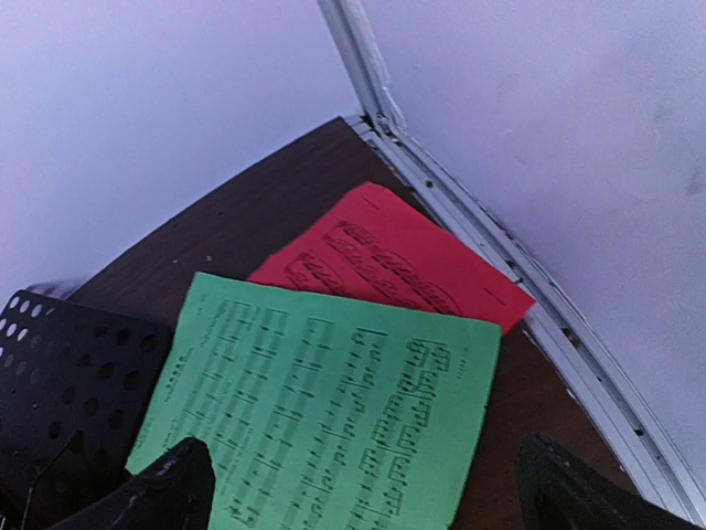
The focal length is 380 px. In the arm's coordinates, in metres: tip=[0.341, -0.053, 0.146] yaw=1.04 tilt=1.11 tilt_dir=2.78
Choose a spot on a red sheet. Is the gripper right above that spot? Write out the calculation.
Red sheet: pixel (373, 248)
Going straight down, the gripper lands at: (438, 488)
Error right in the picture ~ -0.034 m
Error up in the picture ~ 0.192 m
Picture right, in the arm's axes = (cos(yaw), sin(yaw)) = (cos(1.04), sin(1.04)) = (0.506, 0.862)
Picture up, in the arm's axes = (-sin(yaw), cos(yaw)) = (-0.862, 0.506)
Move = error right * picture right + error up * picture up = -0.034 * (0.506, 0.862) + 0.192 * (-0.862, 0.506) = (-0.183, 0.068) m
New position = tip + move = (0.341, -0.053) + (-0.183, 0.068) = (0.158, 0.015) m
Length of the move = sqrt((-0.183)**2 + 0.068**2) = 0.195 m
Lined up (within 0.02 m)? 0.195 >= 0.02, so no
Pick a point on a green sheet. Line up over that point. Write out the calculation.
Green sheet: pixel (334, 407)
Going straight down, the gripper lands at: (438, 488)
Error right in the picture ~ -0.067 m
Error up in the picture ~ 0.060 m
Picture right, in the arm's axes = (cos(yaw), sin(yaw)) = (cos(1.04), sin(1.04)) = (0.506, 0.862)
Picture up, in the arm's axes = (-sin(yaw), cos(yaw)) = (-0.862, 0.506)
Move = error right * picture right + error up * picture up = -0.067 * (0.506, 0.862) + 0.060 * (-0.862, 0.506) = (-0.086, -0.027) m
New position = tip + move = (0.341, -0.053) + (-0.086, -0.027) = (0.255, -0.080) m
Length of the move = sqrt((-0.086)**2 + (-0.027)**2) = 0.090 m
Lined up already (within 0.02 m)? 0.090 >= 0.02, so no
